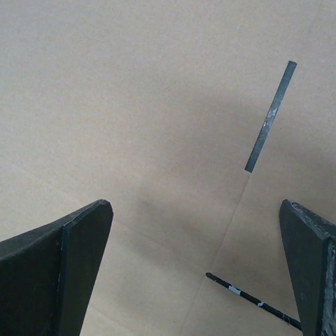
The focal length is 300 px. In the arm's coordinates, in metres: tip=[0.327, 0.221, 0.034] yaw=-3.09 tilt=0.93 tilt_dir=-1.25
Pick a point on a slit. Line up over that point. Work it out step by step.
Slit: pixel (270, 115)
Going straight down, the gripper lands at: (206, 203)
Offset right in the image ≈ 0.035 m
Offset up in the image ≈ 0.046 m
Image right, in the arm's axes = (cos(yaw), sin(yaw)) = (cos(-3.09), sin(-3.09)) = (-0.999, -0.052)
Image up, in the arm's axes = (-sin(yaw), cos(yaw)) = (0.052, -0.999)
Move = offset right × image right + offset up × image up = 0.035 × (-0.999, -0.052) + 0.046 × (0.052, -0.999) = (-0.033, -0.048) m
Goal = tip + move = (0.327, 0.221) + (-0.033, -0.048) = (0.294, 0.173) m
Length of the move = √((-0.033)² + (-0.048)²) = 0.058 m
Lined up already (within 0.02 m)? 0.058 ≥ 0.02, so no
